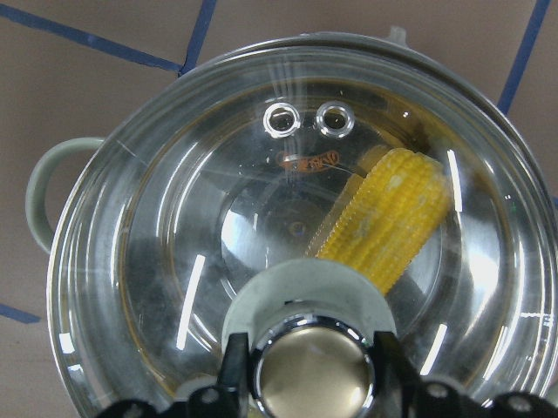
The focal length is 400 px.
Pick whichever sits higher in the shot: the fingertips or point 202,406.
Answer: the fingertips
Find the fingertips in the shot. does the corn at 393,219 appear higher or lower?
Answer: higher
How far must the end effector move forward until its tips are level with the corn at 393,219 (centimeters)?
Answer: 8.1
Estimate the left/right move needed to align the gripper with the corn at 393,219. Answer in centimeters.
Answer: right: 5.4
